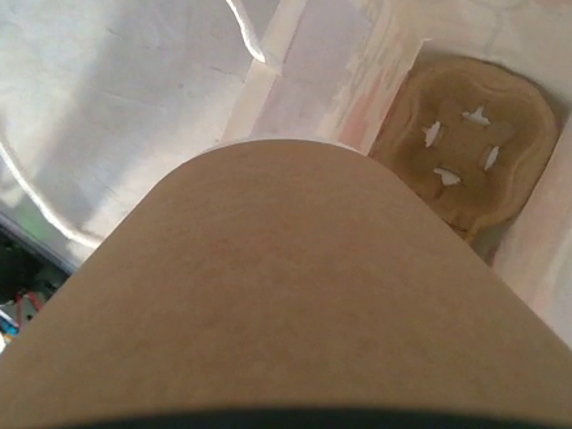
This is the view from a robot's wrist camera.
1. Please tell me the depth of the takeout coffee at 284,299 as seen from the camera. A rough figure will do. Reply in plain English.
The takeout coffee at 284,299 sits about 6 cm away.
2. Please tell me the depth of the spot at 124,145 as seen from the camera. A rough figure will do. Reply in plain English.
The spot at 124,145 sits about 46 cm away.
3. Please tell me the depth of the spot at 160,215 as seen from the camera. A rough figure will do. Reply in plain English.
The spot at 160,215 sits about 9 cm away.
4. Please tell me the depth of the brown pulp carrier at 471,149 as seen from the camera. A rough figure will do. Reply in plain English.
The brown pulp carrier at 471,149 sits about 37 cm away.
5. Please tell me the depth of the spot at 452,142 as seen from the camera. A rough figure will do. Reply in plain English.
The spot at 452,142 sits about 38 cm away.
